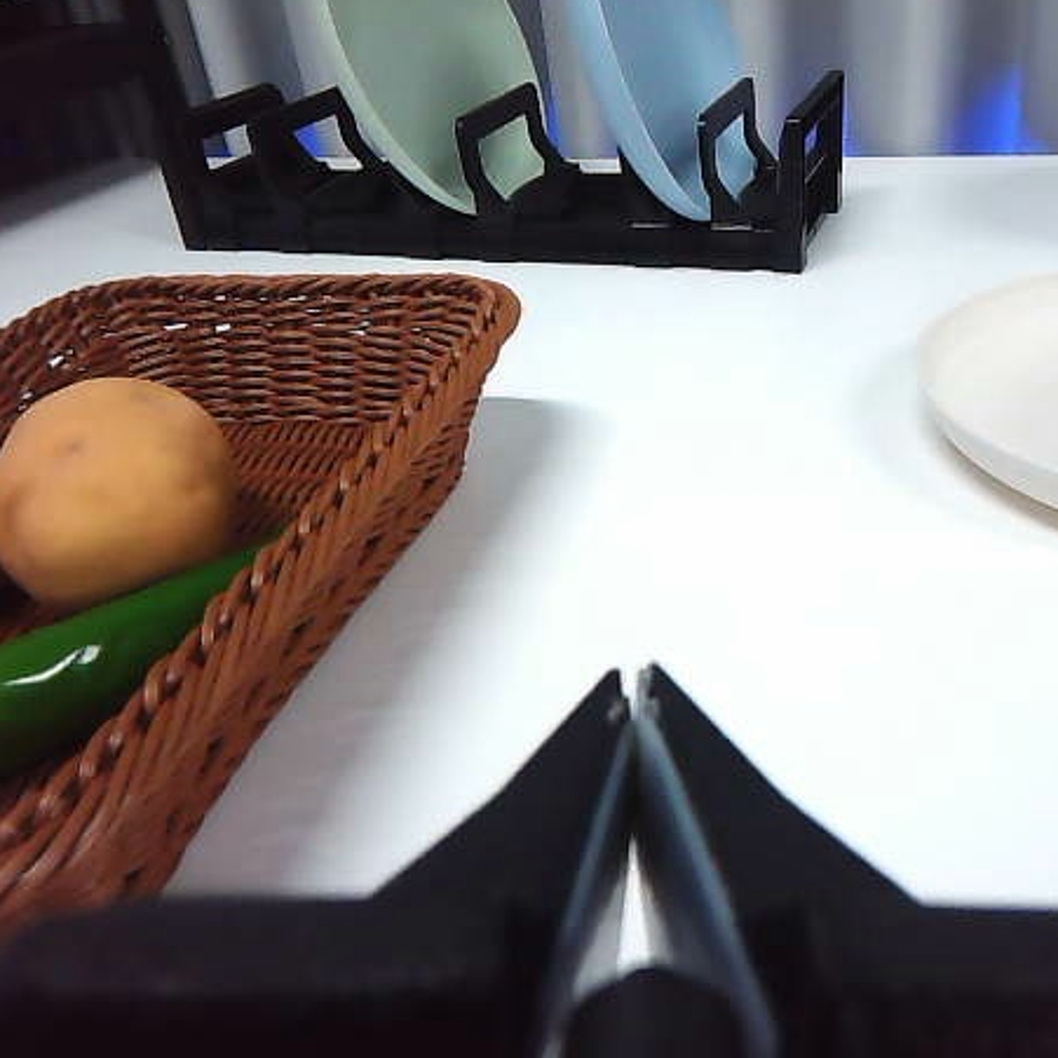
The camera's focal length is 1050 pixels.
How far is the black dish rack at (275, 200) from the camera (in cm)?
64.7
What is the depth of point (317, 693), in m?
0.30
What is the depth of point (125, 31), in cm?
81.7
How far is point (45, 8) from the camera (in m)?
0.82
